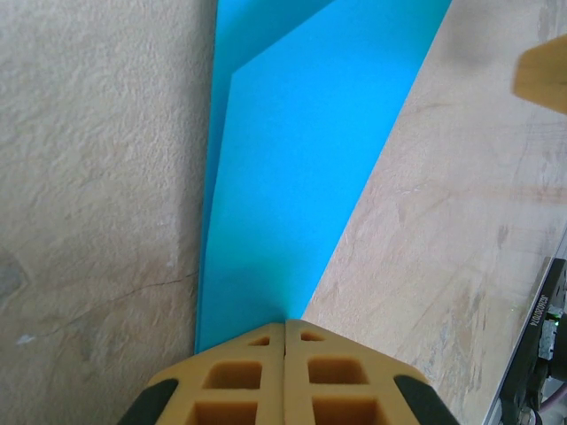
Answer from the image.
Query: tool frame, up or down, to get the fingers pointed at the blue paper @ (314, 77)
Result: up
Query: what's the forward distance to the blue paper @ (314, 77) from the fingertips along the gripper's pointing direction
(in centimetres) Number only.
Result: 1.5
